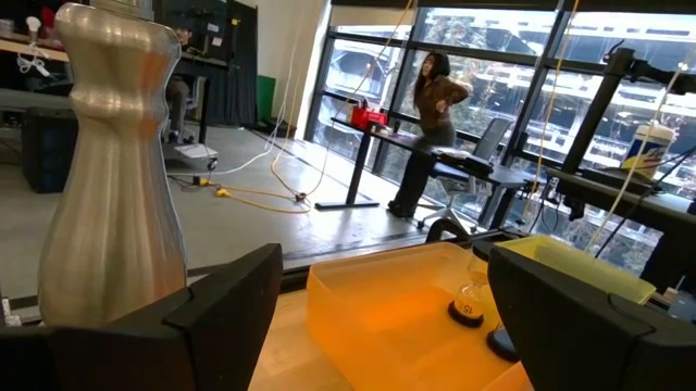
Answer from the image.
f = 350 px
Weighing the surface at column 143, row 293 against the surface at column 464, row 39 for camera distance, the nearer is the surface at column 143, row 293.
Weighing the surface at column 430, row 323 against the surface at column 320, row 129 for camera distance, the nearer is the surface at column 430, row 323.
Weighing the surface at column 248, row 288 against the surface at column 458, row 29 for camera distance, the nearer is the surface at column 248, row 288.
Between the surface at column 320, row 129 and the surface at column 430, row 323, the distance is 4.7 m.
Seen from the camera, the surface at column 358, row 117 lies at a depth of 2.7 m.
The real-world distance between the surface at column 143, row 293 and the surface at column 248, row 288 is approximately 0.1 m.
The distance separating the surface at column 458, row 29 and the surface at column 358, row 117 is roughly 1.8 m.
